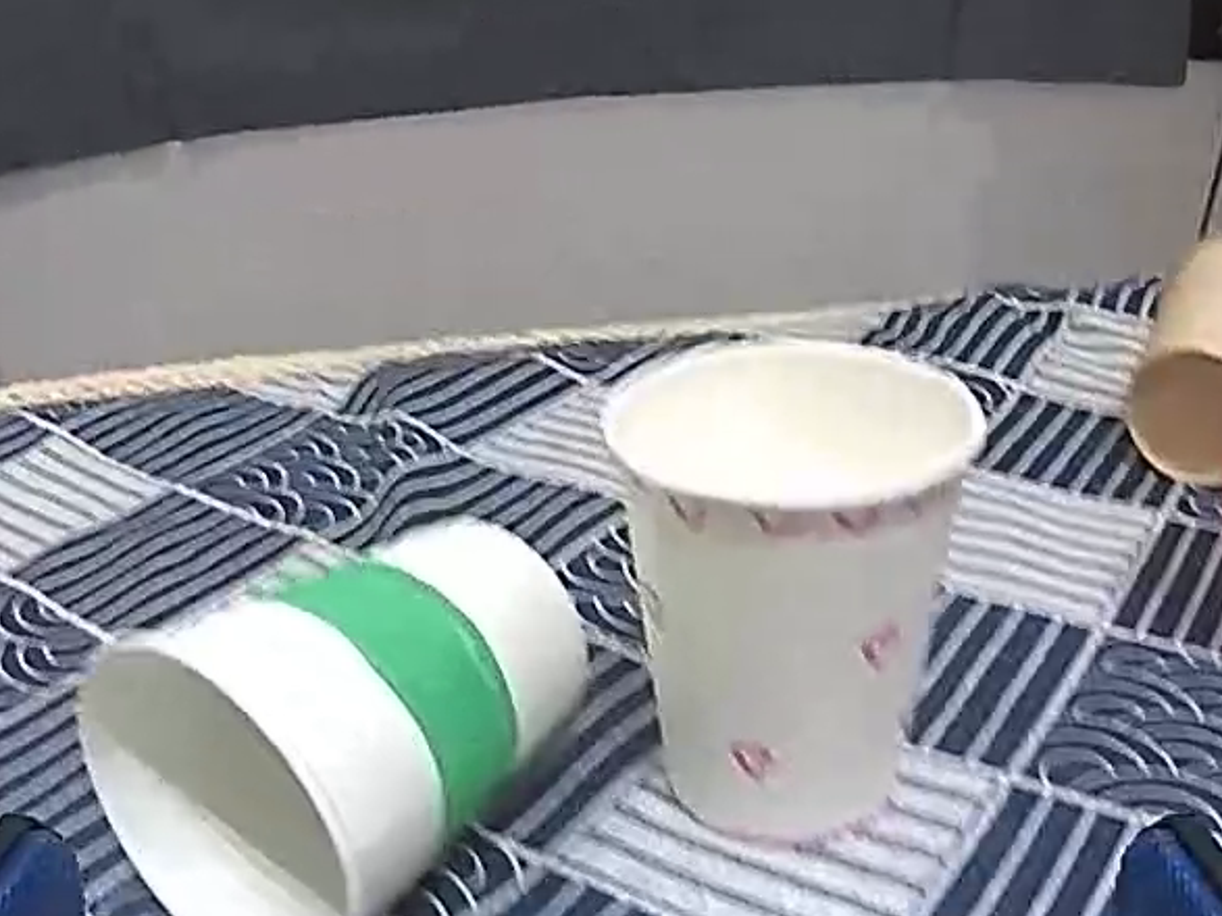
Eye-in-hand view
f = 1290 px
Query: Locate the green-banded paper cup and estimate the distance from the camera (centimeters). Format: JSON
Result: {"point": [332, 727], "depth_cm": 21}
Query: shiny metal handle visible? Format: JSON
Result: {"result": false}
